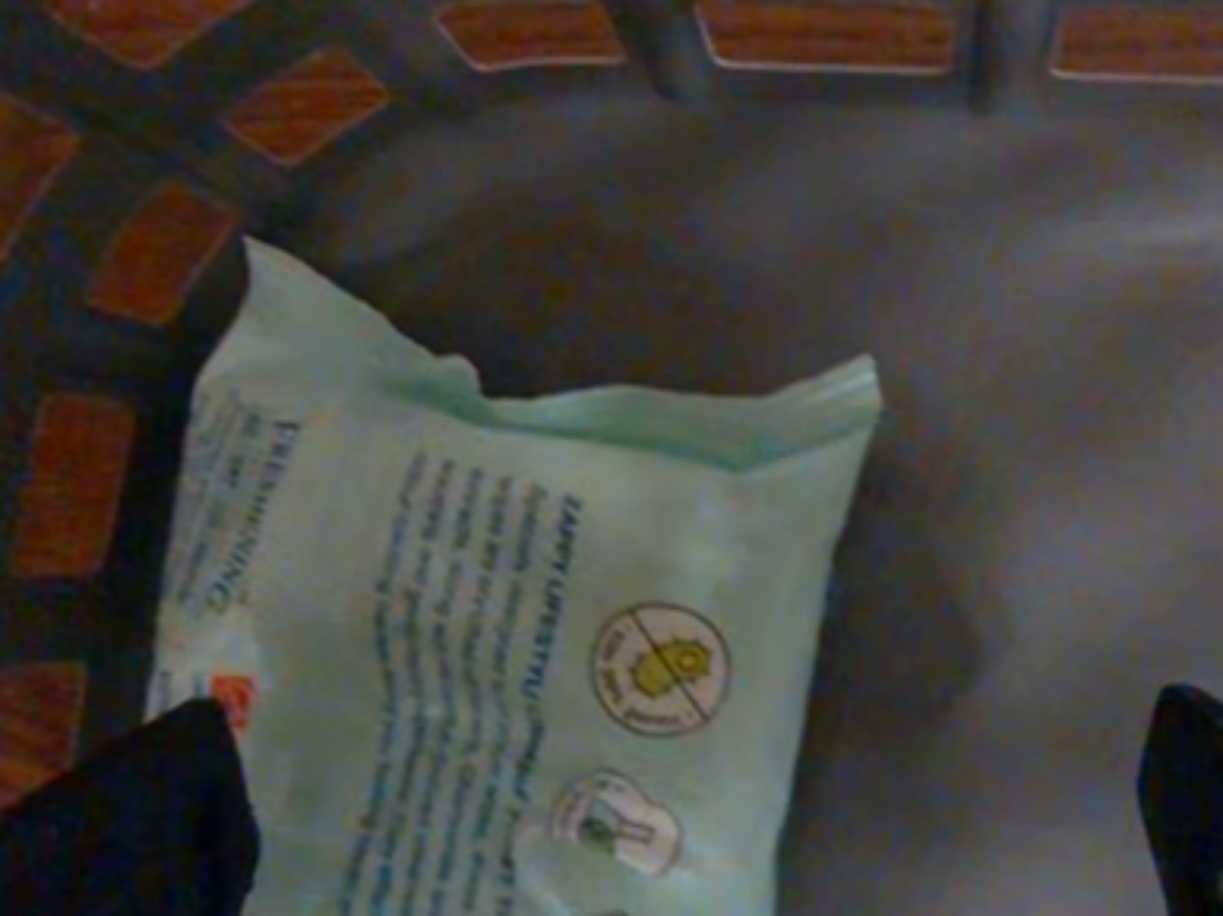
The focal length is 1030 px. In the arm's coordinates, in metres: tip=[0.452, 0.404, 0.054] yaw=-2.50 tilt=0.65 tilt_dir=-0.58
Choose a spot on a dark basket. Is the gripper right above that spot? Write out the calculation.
Dark basket: pixel (1202, 320)
Where the gripper would land: (702, 740)
Error right in the picture ~ 0.052 m
Error up in the picture ~ 0.045 m
Picture right, in the arm's axes = (cos(yaw), sin(yaw)) = (cos(-2.50), sin(-2.50)) = (-0.801, -0.598)
Picture up, in the arm's axes = (-sin(yaw), cos(yaw)) = (0.598, -0.801)
Move = error right * picture right + error up * picture up = 0.052 * (-0.801, -0.598) + 0.045 * (0.598, -0.801) = (-0.015, -0.067) m
New position = tip + move = (0.452, 0.404) + (-0.015, -0.067) = (0.437, 0.337) m
Length of the move = sqrt((-0.015)**2 + (-0.067)**2) = 0.069 m
Lined up (within 0.02 m)? 0.069 >= 0.02, so no
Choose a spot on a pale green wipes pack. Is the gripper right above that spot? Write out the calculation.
Pale green wipes pack: pixel (510, 655)
Where the gripper would land: (702, 740)
Error right in the picture ~ -0.018 m
Error up in the picture ~ 0.008 m
Picture right, in the arm's axes = (cos(yaw), sin(yaw)) = (cos(-2.50), sin(-2.50)) = (-0.801, -0.598)
Picture up, in the arm's axes = (-sin(yaw), cos(yaw)) = (0.598, -0.801)
Move = error right * picture right + error up * picture up = -0.018 * (-0.801, -0.598) + 0.008 * (0.598, -0.801) = (0.019, 0.004) m
New position = tip + move = (0.452, 0.404) + (0.019, 0.004) = (0.471, 0.408) m
Length of the move = sqrt(0.019**2 + 0.004**2) = 0.019 m
Lined up (within 0.02 m)? 0.019 < 0.02, so yes
